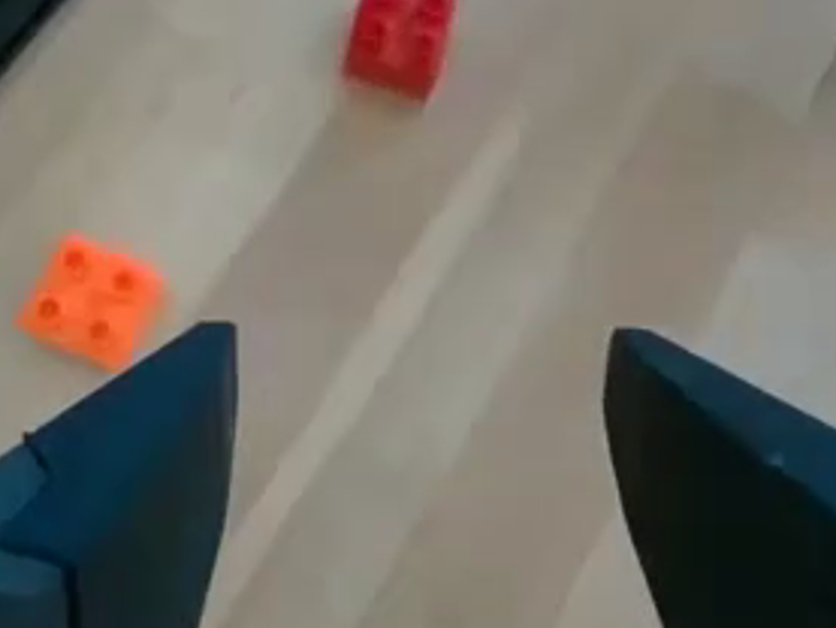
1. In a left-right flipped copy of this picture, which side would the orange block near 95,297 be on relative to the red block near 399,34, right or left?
Right
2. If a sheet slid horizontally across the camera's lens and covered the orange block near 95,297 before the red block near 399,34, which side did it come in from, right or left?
Left
